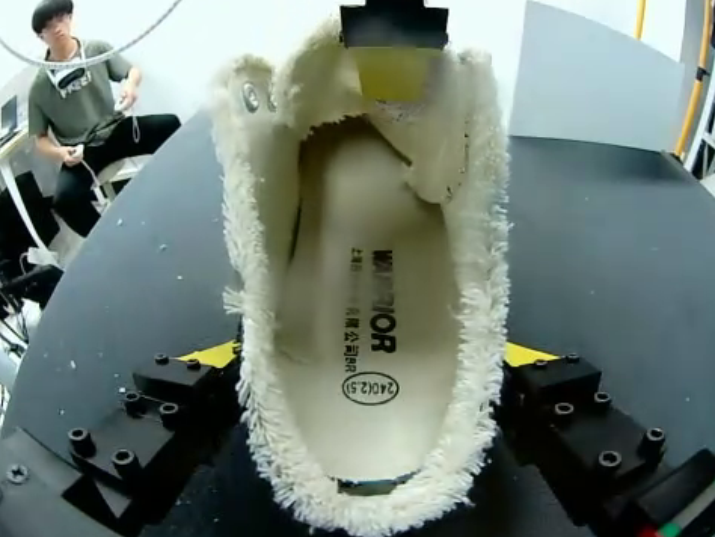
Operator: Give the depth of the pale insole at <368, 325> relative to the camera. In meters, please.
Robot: 0.114 m
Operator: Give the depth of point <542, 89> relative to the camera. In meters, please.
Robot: 0.230 m
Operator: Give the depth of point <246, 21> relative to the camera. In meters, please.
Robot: 1.032 m
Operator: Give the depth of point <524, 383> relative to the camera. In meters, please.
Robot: 0.071 m
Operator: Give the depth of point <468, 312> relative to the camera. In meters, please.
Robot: 0.081 m
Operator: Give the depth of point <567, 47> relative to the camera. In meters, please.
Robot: 0.193 m
